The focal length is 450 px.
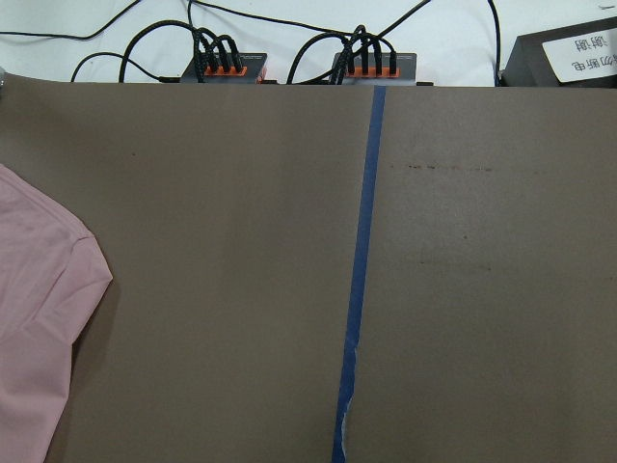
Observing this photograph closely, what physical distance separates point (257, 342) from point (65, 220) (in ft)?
0.68

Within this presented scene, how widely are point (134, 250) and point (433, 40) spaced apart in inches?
15.91

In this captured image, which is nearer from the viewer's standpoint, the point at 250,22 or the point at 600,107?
the point at 600,107

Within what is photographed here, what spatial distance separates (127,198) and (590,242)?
14.59 inches

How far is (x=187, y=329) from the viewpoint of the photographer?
34.2 cm

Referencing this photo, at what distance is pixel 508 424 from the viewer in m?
0.29

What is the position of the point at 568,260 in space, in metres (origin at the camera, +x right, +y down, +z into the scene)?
(0.185, 0.022, 0.319)

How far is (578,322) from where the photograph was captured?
0.996 feet

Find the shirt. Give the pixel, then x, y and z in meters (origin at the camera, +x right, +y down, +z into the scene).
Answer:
[39,319], at (-0.219, 0.073, 0.361)

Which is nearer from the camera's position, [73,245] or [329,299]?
[329,299]

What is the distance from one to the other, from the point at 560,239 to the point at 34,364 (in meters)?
0.41

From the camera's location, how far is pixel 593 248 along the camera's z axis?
0.32m

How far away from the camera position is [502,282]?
0.32 m

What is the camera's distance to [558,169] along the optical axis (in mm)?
343

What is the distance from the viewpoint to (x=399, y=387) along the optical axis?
30.6 cm

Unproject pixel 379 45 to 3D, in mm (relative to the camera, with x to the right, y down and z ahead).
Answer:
(71, -188, 456)

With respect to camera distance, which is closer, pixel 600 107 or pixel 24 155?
pixel 600 107

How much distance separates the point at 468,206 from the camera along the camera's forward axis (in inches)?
13.50
